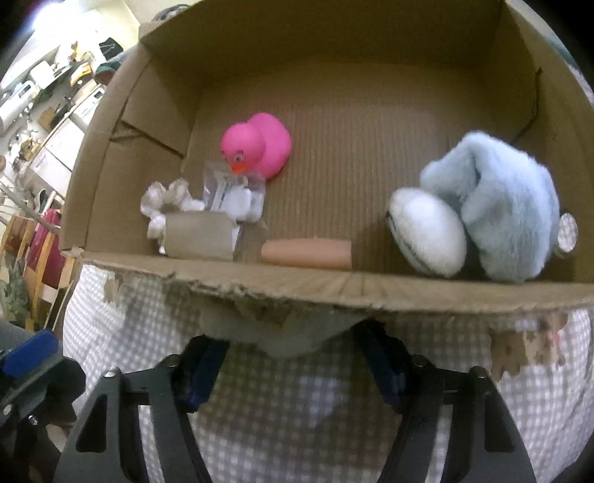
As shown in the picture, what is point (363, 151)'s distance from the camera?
0.439 feet

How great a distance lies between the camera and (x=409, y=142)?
12.4cm

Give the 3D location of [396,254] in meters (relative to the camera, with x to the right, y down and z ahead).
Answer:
(0.057, -0.002, 0.120)

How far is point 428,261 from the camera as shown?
0.228 ft

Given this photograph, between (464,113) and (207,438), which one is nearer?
(207,438)

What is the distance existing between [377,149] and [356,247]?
0.068 m

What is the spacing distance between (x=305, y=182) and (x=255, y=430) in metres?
0.148

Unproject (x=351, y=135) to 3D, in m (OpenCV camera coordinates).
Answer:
(0.038, -0.083, 0.136)

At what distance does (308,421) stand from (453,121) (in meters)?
0.210

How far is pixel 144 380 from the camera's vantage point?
0.063 metres

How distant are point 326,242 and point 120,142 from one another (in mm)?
163

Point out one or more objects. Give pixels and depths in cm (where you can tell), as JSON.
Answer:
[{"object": "white scrunchie", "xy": [163, 201], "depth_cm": 14.1}, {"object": "light blue plush", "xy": [509, 208]}, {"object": "cardboard tube", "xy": [201, 238], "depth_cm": 12.6}, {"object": "peach cylinder", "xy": [306, 253], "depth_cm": 12.2}, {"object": "pink rubber duck", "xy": [260, 147], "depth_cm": 12.4}]

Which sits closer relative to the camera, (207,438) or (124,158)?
(207,438)

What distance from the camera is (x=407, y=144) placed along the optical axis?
0.124 meters

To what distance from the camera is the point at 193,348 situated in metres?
0.083

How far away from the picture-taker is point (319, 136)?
14.3 cm

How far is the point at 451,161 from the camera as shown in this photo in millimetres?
65
